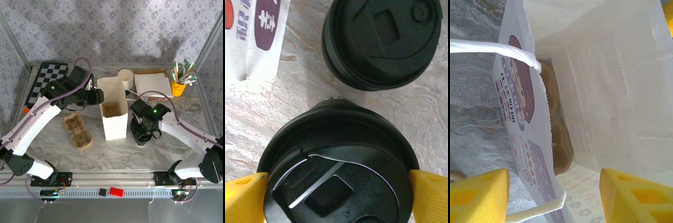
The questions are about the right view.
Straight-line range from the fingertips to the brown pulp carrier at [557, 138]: 27.8 centimetres.
